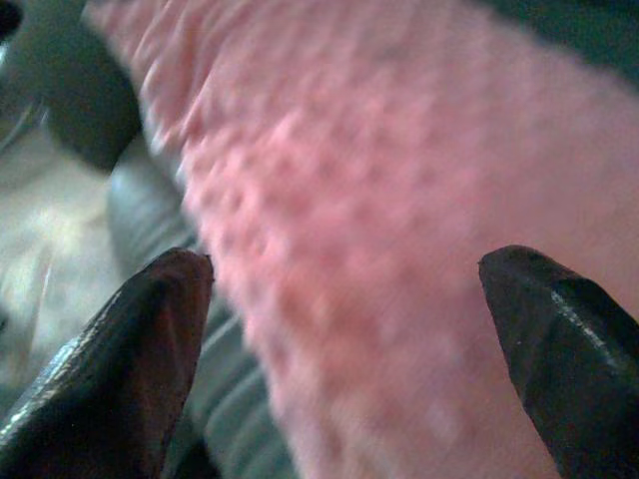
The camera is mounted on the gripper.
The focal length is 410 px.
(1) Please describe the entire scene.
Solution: A soft, textured cloth fills much of the view and lies over a dark, cushioned-looking surface. Two dark gripper fingers extend in from the lower left and lower right, and a paler area resembling a floor is visible at the left. The image is rather blurry overall.
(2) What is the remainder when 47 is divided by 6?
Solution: The remainder is 5.
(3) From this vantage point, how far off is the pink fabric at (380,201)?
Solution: I'd say 128mm.
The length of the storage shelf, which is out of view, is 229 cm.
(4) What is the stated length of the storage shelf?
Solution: 229 cm
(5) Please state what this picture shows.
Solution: The picture shows a blurry close view of a pink, bumpy-textured fabric draped over a dark surface, with two dark gripper fingers at the lower edges.
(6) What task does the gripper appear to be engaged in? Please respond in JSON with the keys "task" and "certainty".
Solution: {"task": "approaching or handling a piece of soft fabric", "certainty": "low"}
